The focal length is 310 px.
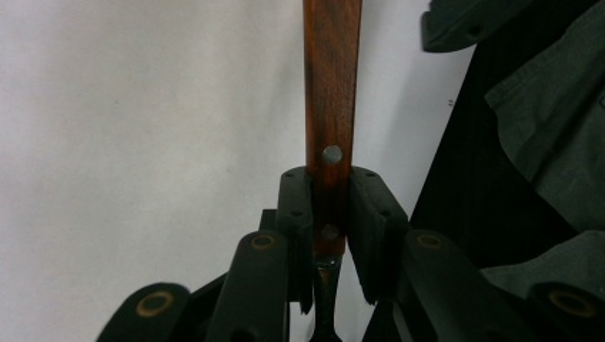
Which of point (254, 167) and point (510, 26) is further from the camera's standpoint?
point (510, 26)

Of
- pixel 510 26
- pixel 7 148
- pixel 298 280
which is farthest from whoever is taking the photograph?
pixel 510 26

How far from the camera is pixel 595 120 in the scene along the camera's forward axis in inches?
7.57

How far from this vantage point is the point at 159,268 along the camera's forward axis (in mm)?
144

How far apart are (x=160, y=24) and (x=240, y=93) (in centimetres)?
4.4

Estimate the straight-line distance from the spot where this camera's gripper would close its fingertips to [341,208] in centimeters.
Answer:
2.4

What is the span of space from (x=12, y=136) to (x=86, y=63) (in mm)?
45

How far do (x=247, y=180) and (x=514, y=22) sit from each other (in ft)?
0.623

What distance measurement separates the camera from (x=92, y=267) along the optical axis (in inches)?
5.58

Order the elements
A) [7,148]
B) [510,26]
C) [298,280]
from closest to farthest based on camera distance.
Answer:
1. [298,280]
2. [7,148]
3. [510,26]

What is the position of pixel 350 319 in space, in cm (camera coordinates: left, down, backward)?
(-2.4, 7.4, -15.4)

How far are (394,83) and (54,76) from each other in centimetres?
14.9

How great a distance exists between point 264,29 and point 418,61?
7.1cm

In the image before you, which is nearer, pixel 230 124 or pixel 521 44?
pixel 230 124

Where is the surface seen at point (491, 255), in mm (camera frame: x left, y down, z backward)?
(-135, 60, -220)

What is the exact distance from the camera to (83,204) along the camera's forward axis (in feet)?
0.454

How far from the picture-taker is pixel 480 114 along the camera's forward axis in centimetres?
20.8

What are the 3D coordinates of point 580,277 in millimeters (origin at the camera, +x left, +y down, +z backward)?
(-167, 64, -185)

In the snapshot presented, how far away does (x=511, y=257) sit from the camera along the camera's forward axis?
21.9 cm

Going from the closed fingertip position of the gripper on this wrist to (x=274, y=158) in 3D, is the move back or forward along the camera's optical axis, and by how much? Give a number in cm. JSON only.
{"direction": "forward", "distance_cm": 2.9}

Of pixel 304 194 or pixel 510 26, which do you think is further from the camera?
pixel 510 26

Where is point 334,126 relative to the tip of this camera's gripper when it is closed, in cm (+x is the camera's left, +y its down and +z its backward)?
(0.1, -1.9, 3.4)

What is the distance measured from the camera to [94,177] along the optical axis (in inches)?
5.42

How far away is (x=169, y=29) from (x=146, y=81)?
0.025 meters

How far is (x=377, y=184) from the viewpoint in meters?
0.084

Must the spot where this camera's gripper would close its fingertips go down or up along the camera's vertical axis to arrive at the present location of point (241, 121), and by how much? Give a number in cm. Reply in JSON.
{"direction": "up", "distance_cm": 3.0}

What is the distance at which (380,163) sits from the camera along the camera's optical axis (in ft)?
0.477
